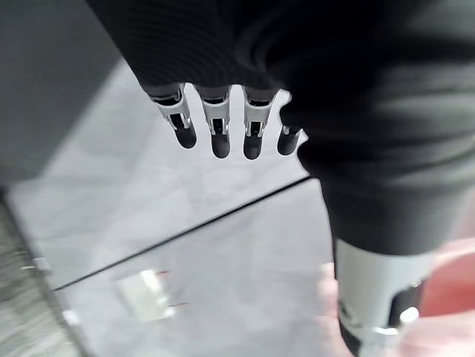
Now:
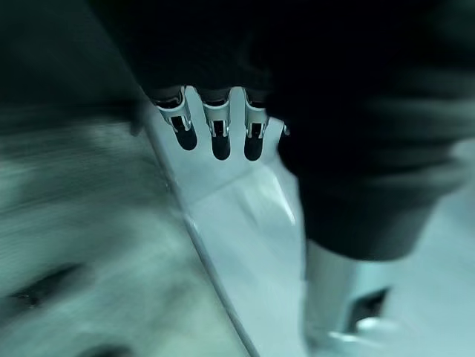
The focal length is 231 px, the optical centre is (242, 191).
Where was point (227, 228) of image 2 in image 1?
[132, 329]
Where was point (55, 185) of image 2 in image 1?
out of view
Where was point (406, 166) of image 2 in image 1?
on the gripper
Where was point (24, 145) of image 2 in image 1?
out of view
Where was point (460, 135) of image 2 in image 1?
on the gripper
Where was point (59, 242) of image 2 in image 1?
out of view
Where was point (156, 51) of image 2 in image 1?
on the gripper
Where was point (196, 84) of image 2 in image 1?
on the gripper
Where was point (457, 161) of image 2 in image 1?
on the gripper
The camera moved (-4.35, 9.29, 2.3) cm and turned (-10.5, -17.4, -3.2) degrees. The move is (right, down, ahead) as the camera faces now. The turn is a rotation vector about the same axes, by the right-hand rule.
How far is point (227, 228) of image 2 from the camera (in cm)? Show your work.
Match in image 1: (132, 329)
Lens distortion: small
With the camera's turn undone = (132, 329) rotated by (10.5, 17.4, 3.2) degrees = (209, 264)
Disparity in y = 264 - 228 = 36 px
Pixels from centre = 264 - 191 = 73 px
Depth = (focal length × move down - pixels from centre × move ahead) / disparity = (231 × 9.29 - 73 × 2.3) / 36 = (2145.99 - 167.9) / 36 = 1978.09 / 36 = 54.9 cm
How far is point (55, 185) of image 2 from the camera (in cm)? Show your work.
Match in image 1: out of view, so can't triangulate
Depth ≈ 52.2 cm
